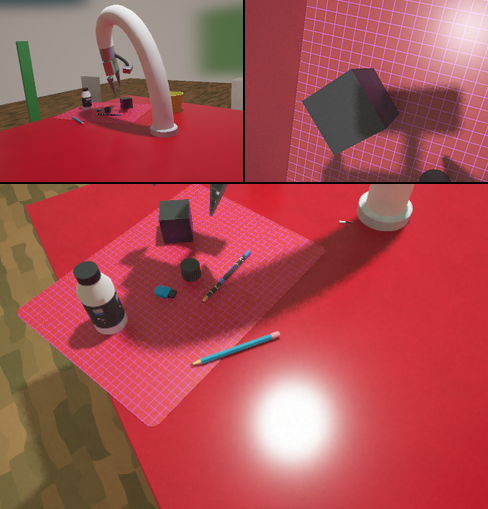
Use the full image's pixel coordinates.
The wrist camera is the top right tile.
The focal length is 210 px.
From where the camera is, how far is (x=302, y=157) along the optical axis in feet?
0.766

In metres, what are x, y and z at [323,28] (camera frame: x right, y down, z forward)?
(-0.039, -0.058, 0.206)

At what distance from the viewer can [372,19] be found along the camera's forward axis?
0.617ft

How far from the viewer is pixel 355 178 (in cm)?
21.4

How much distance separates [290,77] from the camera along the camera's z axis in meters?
0.227

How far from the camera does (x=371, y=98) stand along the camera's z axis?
15.2 centimetres

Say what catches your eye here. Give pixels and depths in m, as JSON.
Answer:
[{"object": "cube", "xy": [351, 109], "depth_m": 0.152}]

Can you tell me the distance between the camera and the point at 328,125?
0.160 m

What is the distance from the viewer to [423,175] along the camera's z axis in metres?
0.181

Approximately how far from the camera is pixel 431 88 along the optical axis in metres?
0.176

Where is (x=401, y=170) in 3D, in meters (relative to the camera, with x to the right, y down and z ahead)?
(0.034, 0.078, 0.195)
